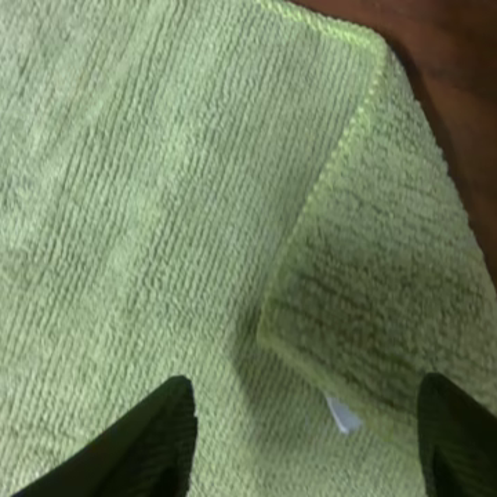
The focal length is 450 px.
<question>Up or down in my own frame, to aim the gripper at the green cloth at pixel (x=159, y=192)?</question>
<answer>up</answer>
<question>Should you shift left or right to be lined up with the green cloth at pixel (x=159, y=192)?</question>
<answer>left</answer>
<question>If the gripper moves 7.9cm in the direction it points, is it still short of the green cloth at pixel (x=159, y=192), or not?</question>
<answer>no</answer>
